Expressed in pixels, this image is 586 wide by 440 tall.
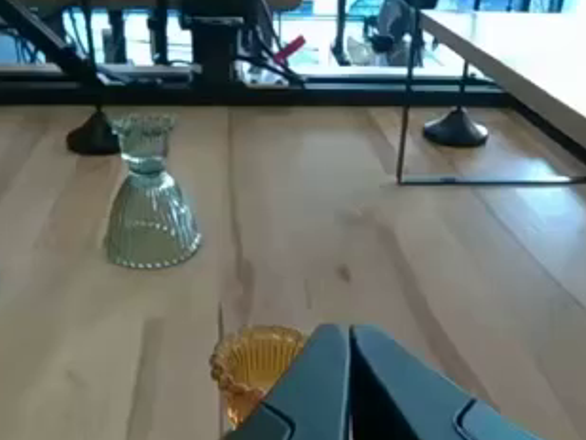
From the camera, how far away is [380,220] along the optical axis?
0.495 metres

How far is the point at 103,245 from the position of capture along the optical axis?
1.449ft

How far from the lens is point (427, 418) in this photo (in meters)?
0.071

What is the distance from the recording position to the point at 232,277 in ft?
1.356

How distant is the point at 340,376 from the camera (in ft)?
0.269

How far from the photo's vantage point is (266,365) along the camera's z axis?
204mm

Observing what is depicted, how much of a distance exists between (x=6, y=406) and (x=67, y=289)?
0.105 metres

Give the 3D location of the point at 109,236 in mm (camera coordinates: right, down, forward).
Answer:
(-129, 12, 434)

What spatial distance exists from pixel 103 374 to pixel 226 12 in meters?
0.488

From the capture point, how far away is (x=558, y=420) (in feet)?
1.003

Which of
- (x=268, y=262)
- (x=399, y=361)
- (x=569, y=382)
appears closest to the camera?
(x=399, y=361)

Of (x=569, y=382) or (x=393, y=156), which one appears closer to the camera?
(x=569, y=382)

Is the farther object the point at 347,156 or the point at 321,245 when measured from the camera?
the point at 347,156

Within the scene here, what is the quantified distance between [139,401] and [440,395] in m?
0.262

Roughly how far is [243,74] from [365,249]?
384 millimetres

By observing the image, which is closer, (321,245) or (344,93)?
(321,245)

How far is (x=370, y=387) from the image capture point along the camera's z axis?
86mm

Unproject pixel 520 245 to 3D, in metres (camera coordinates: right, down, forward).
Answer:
(0.173, 0.020, 0.467)

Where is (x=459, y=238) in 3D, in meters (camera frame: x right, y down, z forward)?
(0.128, 0.014, 0.473)

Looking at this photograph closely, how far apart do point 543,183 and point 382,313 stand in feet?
0.898

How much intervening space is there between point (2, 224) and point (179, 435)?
0.261m

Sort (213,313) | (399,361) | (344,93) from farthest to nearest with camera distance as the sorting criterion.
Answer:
1. (344,93)
2. (213,313)
3. (399,361)

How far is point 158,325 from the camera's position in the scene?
0.364 m
